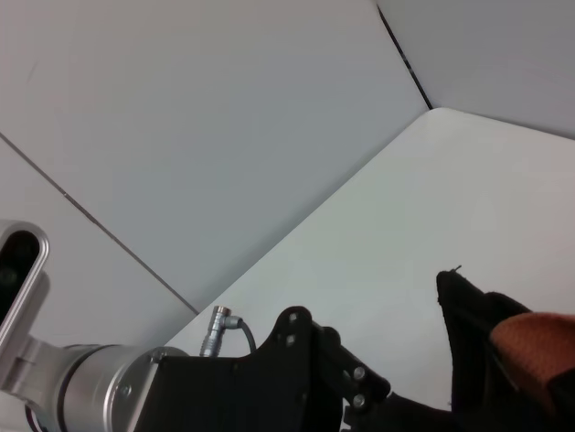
- what depth is the point at [214, 204] at
(in centimeters) Format: JSON
- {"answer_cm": 67.6}
- Let me know the depth of the point at [66, 173]. (in centimeters) Format: JSON
- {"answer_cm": 59.8}
- Can you measure the point at [202, 285] to the point at [462, 167] in centimeters? Format: JSON
- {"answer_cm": 34.7}
- is the point at [202, 285] nearer to camera compared to the point at [462, 167]
Format: JSON
- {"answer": false}
- Give me the range from the camera to the point at [84, 89]. (in centimeters) Format: JSON
- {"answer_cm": 57.6}
- Depth of the point at [106, 18] from the viewer in centimeters? Format: JSON
- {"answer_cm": 56.3}
- How far away from the viewer does the point at [275, 253] sit in centimeters? Format: JSON
- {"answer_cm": 68.7}
